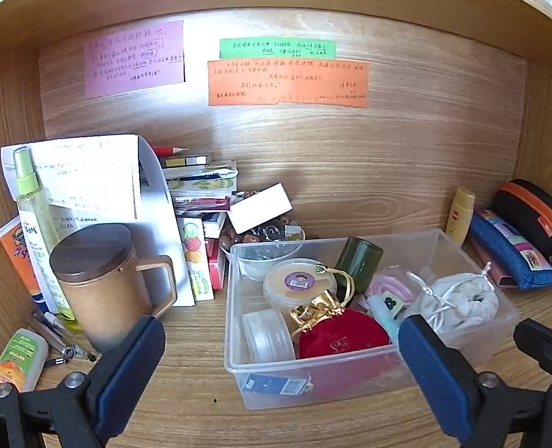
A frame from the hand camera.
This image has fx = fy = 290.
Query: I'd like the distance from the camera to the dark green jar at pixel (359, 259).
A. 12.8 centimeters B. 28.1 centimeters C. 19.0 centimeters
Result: B.
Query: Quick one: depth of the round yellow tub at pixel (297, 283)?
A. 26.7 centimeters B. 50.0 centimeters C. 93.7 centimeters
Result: A.
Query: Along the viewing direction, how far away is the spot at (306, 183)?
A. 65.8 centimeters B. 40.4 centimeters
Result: B.
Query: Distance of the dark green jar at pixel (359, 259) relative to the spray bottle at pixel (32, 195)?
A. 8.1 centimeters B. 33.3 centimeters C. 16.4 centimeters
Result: B.
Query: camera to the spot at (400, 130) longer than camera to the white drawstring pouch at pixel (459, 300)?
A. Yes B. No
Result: A.
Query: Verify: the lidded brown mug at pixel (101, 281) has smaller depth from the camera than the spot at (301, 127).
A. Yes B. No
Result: A.
